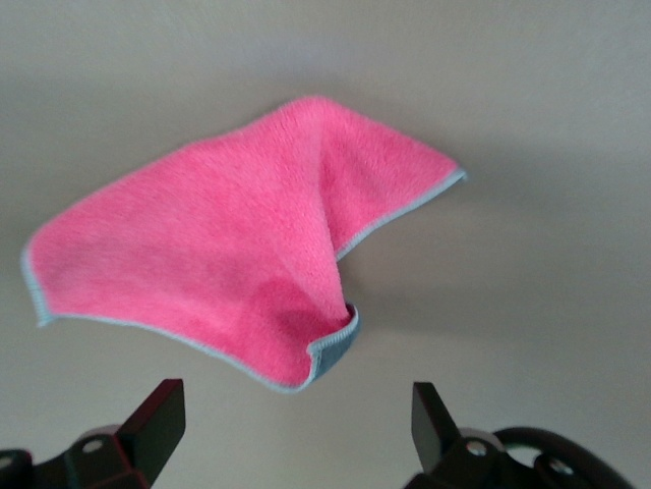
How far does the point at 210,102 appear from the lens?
222mm

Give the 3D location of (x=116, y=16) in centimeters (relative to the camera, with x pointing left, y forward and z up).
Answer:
(11.2, 20.5, 12.1)

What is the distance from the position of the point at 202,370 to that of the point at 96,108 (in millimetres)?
192

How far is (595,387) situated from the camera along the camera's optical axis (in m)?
0.295

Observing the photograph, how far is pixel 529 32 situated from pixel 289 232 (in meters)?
0.167

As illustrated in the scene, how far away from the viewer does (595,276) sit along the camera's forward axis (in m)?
0.259

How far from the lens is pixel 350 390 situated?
30.1cm

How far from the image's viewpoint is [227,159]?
22.0cm

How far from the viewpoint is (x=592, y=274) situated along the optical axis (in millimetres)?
258

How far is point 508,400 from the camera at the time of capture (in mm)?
302

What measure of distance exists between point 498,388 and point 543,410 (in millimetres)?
44

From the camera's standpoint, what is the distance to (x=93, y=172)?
23.9 centimetres

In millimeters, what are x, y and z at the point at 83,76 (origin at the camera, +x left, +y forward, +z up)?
(136, 217, 94)

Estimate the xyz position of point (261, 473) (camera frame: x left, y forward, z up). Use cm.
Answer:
(5.8, 34.0, -19.7)

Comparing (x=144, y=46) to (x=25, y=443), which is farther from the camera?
(x=25, y=443)

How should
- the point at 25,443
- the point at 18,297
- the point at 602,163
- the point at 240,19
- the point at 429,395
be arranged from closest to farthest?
the point at 429,395
the point at 240,19
the point at 602,163
the point at 18,297
the point at 25,443

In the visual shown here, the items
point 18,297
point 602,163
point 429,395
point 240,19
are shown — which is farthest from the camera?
point 18,297

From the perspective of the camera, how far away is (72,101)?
0.223m

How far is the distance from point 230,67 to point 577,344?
29.5cm

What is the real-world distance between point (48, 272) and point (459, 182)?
27.1 centimetres

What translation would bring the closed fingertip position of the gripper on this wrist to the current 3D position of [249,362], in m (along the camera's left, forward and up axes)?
(0.040, 0.089, -0.015)

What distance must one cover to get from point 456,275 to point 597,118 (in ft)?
0.396

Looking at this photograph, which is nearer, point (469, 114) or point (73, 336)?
point (469, 114)

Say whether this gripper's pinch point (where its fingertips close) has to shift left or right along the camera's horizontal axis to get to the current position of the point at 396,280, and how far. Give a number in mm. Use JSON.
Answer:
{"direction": "right", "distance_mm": 56}

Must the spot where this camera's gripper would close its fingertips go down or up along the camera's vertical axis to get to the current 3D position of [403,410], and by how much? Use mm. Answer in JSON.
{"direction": "down", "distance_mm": 69}

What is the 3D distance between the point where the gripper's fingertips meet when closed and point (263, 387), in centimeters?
15.2
